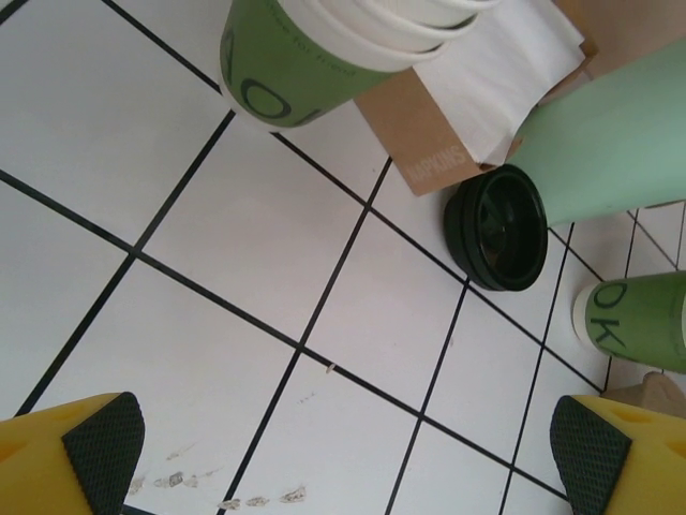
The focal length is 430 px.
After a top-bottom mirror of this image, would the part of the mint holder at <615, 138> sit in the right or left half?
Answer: right
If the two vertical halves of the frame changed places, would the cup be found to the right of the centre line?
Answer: no
